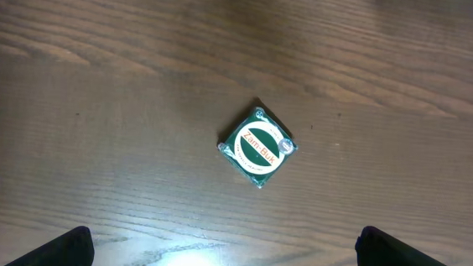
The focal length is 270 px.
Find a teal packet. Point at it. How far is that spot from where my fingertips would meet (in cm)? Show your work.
Where the fingertips would meet: pixel (221, 243), depth: about 9.5 cm
Teal packet: pixel (259, 146), depth: about 29.0 cm
Ahead = object depth - fingertip depth = 29.0 - 9.5 = 19.5 cm
Right of the fingertips: about 3.8 cm
Down from the fingertips: about -3.4 cm
Total distance = sqrt(ahead^2 + right^2 + down^2) = sqrt(19.5^2 + 3.8^2 + (-3.4)^2) = 20.2 cm
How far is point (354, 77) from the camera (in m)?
0.329
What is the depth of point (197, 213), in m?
0.307
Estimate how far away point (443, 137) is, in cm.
34.4
